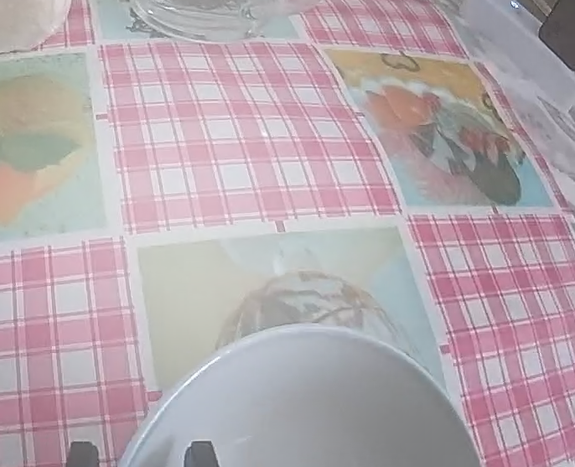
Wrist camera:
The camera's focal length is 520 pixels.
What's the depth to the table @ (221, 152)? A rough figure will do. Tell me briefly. The table @ (221, 152) sits about 22 cm away.
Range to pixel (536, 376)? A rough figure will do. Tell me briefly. That's 21 cm.
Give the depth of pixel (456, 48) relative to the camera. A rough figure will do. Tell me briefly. The depth is 34 cm.
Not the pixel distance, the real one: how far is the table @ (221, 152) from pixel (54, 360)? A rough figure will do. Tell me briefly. Around 11 cm.
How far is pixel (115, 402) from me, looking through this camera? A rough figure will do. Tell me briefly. 16 cm.
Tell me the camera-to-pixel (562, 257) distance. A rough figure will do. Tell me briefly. Estimated at 26 cm.
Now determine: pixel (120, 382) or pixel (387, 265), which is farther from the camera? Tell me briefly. Pixel (387, 265), by depth.
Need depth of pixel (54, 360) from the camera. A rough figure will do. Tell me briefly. Roughly 16 cm from the viewpoint.
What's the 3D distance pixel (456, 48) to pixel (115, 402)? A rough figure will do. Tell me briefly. I get 32 cm.
